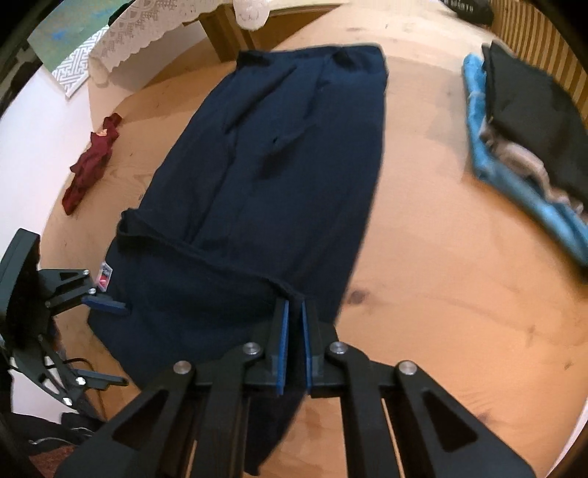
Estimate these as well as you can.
Input: Estimate the distance from the camera to the surface at (342,158). Give it in inches.
Output: 6.9in or so.
Input: Does the surface at (382,301) appear deeper in the image than the surface at (242,187)?
Output: No.
Input: Estimate the distance from the camera to the surface at (318,167). Give it in inches.
Output: Estimated at 7.0in.
Input: Quick one: how much further out is the surface at (225,171) than the surface at (339,174) in inches?
Output: About 1.2in further away.
Input: Depth of the surface at (318,169) from the viewer in inches?
Output: 6.9in from the camera.
Input: How far apart are the surface at (339,174) and the surface at (225,171) in real space, point to point in inches?
Output: My estimate is 4.2in.
